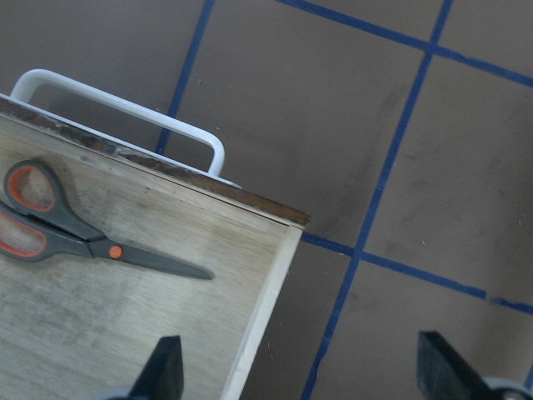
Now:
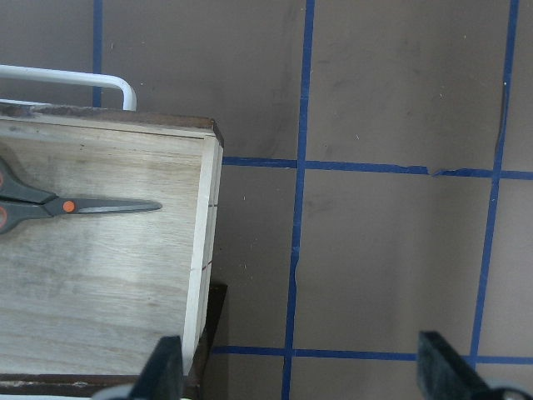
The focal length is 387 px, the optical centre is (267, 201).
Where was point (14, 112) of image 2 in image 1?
[93, 144]
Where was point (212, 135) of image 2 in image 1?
[301, 228]
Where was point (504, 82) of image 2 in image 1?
out of view
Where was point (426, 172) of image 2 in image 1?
[484, 297]
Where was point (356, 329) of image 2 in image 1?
out of view
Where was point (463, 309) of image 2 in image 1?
out of view
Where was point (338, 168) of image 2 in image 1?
[394, 269]
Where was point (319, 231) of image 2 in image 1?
[356, 328]
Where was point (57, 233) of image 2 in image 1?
[94, 276]
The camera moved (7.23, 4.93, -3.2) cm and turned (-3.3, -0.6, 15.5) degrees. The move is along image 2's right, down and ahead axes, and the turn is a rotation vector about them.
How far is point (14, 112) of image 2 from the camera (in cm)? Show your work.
Match in image 1: (93, 144)
Lens distortion: small
Without the rotation = (93, 144) rotated by (3.3, 0.6, -15.5) degrees = (85, 170)
Shift in x = 85 - 14 = 71 px
Pixels from centre = 85 - 267 = -182 px
Depth = (focal length * move right - pixels from centre * move ahead) / shift = (387 * 7.23 - (-182) * (-3.2)) / 71 = (2798.01 - 582.4) / 71 = 2215.61 / 71 = 31.2 cm
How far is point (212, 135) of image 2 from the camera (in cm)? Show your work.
Match in image 1: (301, 228)
Lens distortion: small
Without the rotation = (301, 228) rotated by (3.3, 0.6, -15.5) degrees = (308, 195)
Shift in x = 308 - 212 = 96 px
Pixels from centre = 308 - 267 = 41 px
Depth = (focal length * move right - pixels from centre * move ahead) / shift = (387 * 7.23 - 41 * (-3.2)) / 96 = (2798.01 - (-131.2)) / 96 = 2929.21 / 96 = 30.5 cm
